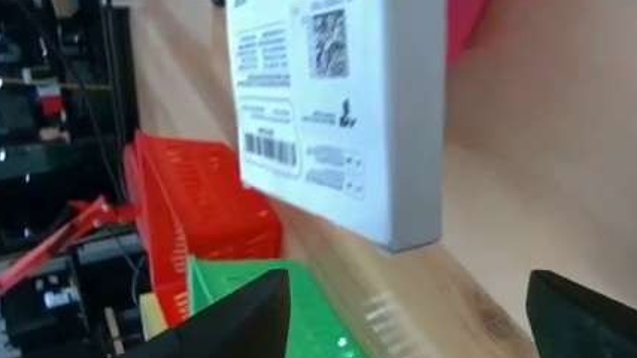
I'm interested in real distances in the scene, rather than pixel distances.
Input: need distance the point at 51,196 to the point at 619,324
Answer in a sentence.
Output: The straight-line distance between the point at 51,196 and the point at 619,324 is 445.0 centimetres.
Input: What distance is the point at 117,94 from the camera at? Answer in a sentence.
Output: The point at 117,94 is at a depth of 65.6 centimetres.
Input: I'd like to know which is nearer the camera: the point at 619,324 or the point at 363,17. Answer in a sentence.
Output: The point at 619,324 and the point at 363,17 differ in depth, and the closer of them is the point at 619,324.
